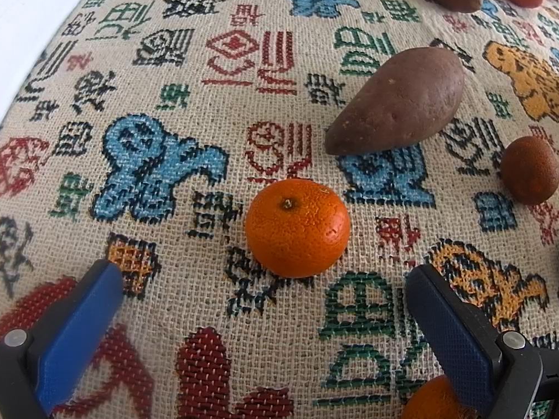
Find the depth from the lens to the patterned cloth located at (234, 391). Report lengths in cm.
9.0
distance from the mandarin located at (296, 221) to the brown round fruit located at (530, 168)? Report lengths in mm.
108
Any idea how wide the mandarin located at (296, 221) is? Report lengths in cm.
3.2
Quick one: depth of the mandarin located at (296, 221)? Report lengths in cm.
10.0
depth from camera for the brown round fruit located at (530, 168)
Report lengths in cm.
11.4
